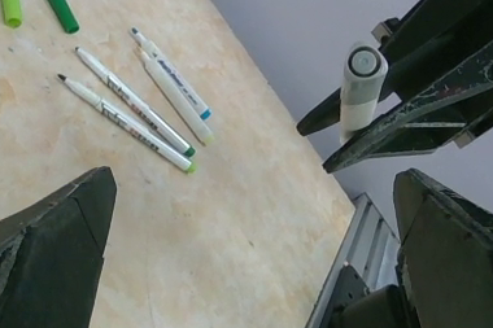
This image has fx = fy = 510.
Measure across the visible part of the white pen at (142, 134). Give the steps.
True size ≈ 13.2 cm
Edges: (58, 75), (192, 170)
Apparent size = √((192 − 58)² + (170 − 75)²) = 164 px
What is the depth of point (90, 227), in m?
0.13
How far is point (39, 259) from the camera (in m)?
0.10
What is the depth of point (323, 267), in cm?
53.1
